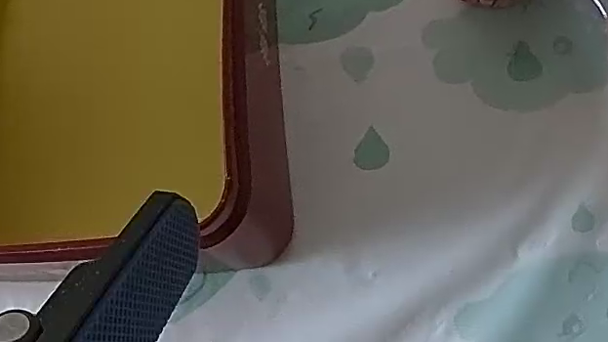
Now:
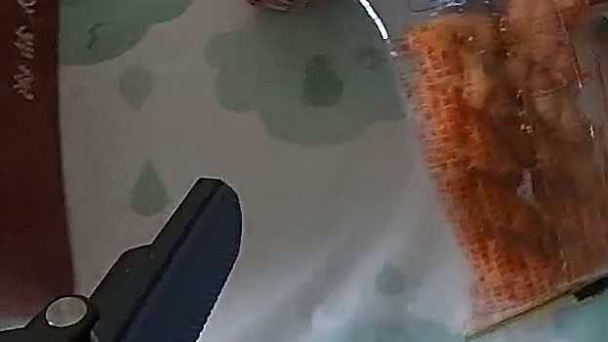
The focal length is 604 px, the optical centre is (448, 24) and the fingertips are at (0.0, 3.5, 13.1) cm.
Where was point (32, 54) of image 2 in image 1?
[265, 29]
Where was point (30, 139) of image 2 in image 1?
[269, 99]
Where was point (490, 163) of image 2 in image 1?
out of view
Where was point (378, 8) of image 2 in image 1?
out of view
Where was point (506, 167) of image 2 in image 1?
out of view
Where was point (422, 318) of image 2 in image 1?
[605, 251]
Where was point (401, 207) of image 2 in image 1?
[592, 160]
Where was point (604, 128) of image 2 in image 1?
out of view
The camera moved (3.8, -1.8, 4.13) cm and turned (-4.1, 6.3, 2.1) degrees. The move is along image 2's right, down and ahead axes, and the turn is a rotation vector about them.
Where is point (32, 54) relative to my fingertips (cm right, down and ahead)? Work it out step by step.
In image 1: (265, 29)
Lens distortion: too large to triangulate
Depth ≈ 14.1 cm
Right of the camera ≈ -11.8 cm
Down from the camera ≈ 0.8 cm
From the fingertips = (right, down, depth) − fingertips = (-11.8, 0.8, 14.1) − (0.0, 3.5, 13.1) = (-11.8, -2.7, 1.0) cm
Between the fingers? no
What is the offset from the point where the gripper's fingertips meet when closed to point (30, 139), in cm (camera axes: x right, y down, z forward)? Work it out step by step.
In image 1: (269, 99)
Lens distortion: too large to triangulate
Depth ≈ 13.0 cm
Right of the camera ≈ -11.1 cm
Down from the camera ≈ 3.0 cm
From the fingertips = (right, down, depth) − fingertips = (-11.1, 3.0, 13.0) − (0.0, 3.5, 13.1) = (-11.1, -0.5, -0.1) cm
Between the fingers? no
